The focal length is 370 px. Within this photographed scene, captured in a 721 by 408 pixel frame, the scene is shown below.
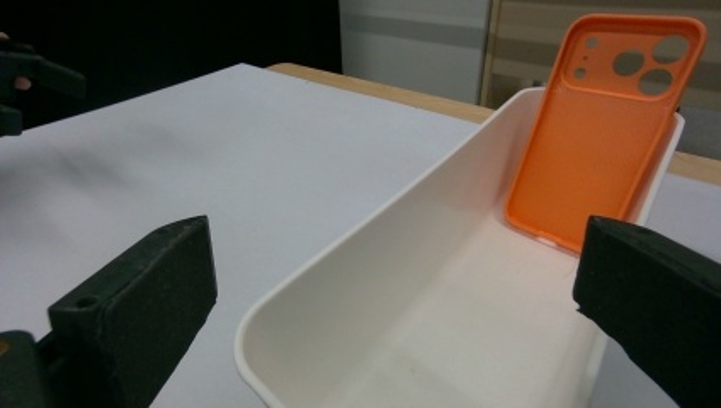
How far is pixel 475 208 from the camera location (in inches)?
10.54

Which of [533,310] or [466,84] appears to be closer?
[533,310]

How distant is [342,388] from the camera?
0.190 metres

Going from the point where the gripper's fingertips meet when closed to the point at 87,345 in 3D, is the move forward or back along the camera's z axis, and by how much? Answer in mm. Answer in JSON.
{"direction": "back", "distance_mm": 58}

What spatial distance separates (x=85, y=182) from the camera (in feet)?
1.277

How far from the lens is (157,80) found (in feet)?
3.588

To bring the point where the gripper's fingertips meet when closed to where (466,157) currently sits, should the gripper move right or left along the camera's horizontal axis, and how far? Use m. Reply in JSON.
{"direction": "right", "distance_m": 0.055}

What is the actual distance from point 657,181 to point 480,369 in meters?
0.128

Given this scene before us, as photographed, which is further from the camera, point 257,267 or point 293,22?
point 293,22

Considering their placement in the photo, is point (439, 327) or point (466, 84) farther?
point (466, 84)

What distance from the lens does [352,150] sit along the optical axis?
40.8 cm

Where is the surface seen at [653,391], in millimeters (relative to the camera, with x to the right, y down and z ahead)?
(150, 96, 187)

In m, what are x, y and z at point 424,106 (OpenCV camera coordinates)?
(0.095, -0.143, 0.545)

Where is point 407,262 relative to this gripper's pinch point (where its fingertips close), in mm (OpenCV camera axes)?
(18, 27, 96)

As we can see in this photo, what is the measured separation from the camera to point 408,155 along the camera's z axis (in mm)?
391

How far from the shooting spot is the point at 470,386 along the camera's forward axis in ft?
0.629

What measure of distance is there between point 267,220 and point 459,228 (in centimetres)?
16.2

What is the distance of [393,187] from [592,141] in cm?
16.2

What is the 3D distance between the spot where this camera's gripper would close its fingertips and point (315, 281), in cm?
5.0

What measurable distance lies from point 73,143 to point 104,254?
0.854ft

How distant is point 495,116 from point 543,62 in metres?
1.261

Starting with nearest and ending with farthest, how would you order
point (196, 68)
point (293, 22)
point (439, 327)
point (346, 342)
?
point (346, 342) → point (439, 327) → point (196, 68) → point (293, 22)

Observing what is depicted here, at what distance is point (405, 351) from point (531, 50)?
4.492 ft

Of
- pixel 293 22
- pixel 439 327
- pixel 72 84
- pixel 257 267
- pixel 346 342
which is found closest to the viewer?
pixel 346 342

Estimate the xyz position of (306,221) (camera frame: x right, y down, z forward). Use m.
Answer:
(-0.045, 0.016, 0.314)

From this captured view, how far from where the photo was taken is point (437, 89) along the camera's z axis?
5.144ft

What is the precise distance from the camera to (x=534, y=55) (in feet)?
4.224
